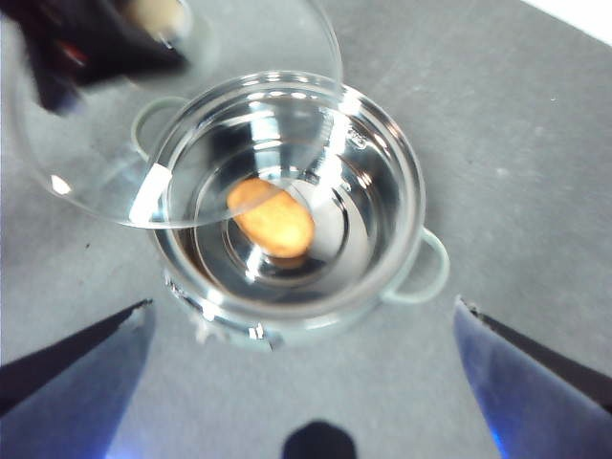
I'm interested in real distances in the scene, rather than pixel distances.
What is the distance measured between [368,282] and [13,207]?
409 mm

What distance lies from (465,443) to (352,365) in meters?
0.135

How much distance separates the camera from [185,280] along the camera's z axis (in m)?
0.343

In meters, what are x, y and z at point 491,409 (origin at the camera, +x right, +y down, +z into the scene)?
(0.045, 0.046, 0.111)

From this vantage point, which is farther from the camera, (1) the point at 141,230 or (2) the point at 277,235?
(1) the point at 141,230

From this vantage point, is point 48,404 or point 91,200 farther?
point 91,200

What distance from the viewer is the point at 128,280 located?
46.8 centimetres

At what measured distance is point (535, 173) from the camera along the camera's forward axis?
54.2 cm

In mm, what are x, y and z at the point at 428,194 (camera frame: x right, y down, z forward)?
(140, -41, 524)

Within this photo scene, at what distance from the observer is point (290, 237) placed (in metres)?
0.386

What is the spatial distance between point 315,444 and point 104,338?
0.384 meters

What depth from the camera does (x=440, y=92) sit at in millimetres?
573

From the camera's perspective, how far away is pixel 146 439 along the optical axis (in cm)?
42.2

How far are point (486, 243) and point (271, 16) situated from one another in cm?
41.8

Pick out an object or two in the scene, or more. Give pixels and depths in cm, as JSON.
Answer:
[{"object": "potato", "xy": [273, 218], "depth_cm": 38.8}]

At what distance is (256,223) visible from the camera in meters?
0.392

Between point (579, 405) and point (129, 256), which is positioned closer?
point (579, 405)

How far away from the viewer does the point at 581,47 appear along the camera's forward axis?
2.007 ft
